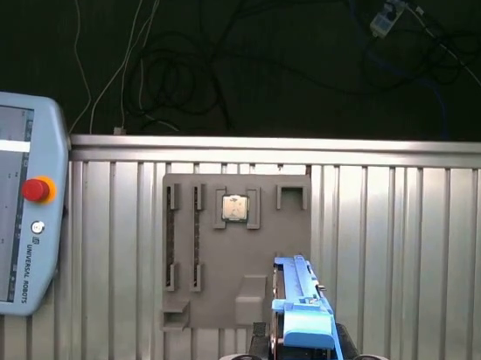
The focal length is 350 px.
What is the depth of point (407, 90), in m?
1.320
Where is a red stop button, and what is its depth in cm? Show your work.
Pixel: (35, 188)
Edge pixels: (35, 179), (35, 202)
Size in the image = 202 - 179 = 23 px
Actual size ~ 2.9 cm
Depth = focal length * actual size / size in the image = 350 * 2.9 / 23 = 44.1 cm
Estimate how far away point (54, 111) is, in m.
0.455
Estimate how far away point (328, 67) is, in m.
1.313
